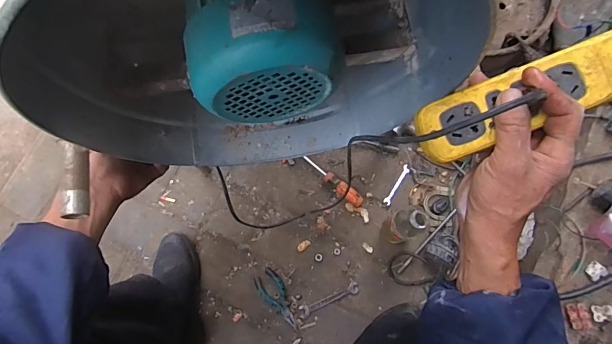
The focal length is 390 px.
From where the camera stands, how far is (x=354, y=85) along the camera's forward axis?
1.703 ft

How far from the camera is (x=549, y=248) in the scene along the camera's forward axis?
796mm

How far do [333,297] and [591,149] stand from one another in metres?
0.649

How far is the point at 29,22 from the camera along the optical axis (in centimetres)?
36.2

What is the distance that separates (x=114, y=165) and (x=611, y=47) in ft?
1.688

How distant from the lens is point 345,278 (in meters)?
0.898

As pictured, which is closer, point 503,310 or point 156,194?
point 503,310

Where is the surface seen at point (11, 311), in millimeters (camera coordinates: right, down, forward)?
(-264, 126, 346)

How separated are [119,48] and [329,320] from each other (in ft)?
2.290

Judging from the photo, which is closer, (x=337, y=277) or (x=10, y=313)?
(x=10, y=313)

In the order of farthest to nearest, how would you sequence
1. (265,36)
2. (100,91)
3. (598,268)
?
(598,268)
(100,91)
(265,36)

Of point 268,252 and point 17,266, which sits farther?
point 268,252

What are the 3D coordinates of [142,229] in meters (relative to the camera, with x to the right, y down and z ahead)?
(-0.396, 0.140, 0.934)

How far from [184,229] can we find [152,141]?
1.694 ft

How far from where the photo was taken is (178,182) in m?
0.958

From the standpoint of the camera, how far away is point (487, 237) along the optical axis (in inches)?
12.93

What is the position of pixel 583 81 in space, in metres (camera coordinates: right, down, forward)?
(0.235, -0.077, 0.326)

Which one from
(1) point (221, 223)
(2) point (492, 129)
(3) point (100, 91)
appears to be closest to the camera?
(2) point (492, 129)

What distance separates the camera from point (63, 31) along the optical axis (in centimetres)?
39.1

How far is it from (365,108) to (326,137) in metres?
0.066

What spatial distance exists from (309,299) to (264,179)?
1.003 ft

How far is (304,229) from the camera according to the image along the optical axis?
925 mm

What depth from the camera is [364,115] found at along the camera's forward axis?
1.679 feet
